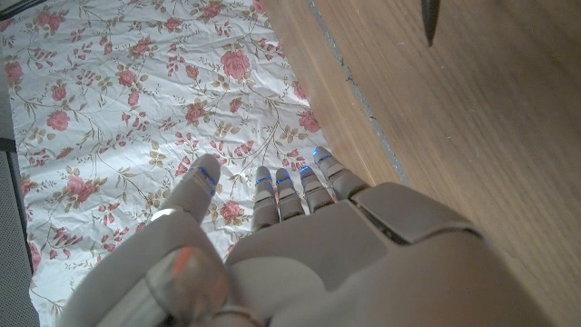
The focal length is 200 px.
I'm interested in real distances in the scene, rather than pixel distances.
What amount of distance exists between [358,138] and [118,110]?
67.0cm

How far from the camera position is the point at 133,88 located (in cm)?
59.6

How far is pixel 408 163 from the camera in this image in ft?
0.761

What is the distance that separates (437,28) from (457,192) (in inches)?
4.95

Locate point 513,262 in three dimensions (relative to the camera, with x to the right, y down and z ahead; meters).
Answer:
(0.176, 0.067, 0.157)

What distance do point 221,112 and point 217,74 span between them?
11.1cm

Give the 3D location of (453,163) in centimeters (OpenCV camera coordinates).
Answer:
(14.2, -0.4, 17.3)

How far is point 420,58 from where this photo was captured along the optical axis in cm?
16.2

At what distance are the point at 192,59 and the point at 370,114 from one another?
22.03 inches

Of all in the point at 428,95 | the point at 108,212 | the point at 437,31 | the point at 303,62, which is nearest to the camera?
the point at 437,31

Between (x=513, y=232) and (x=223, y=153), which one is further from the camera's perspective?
(x=223, y=153)

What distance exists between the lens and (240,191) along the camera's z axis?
511mm

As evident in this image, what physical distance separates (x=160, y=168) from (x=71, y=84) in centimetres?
39.2

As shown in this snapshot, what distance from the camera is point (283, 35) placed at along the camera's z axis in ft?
1.682

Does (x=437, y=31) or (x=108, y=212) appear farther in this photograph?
(x=108, y=212)

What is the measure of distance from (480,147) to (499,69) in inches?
2.01

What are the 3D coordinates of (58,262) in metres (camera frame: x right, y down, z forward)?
(-0.551, 0.211, 0.493)

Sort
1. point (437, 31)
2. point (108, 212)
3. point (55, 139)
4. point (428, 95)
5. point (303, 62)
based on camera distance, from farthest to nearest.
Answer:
point (55, 139) > point (108, 212) > point (303, 62) > point (428, 95) > point (437, 31)

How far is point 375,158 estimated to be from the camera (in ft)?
1.008

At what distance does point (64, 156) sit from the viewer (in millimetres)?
579

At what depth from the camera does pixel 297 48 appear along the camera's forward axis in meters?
0.457

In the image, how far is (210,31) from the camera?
2.024 feet

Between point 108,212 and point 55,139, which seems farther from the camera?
point 55,139
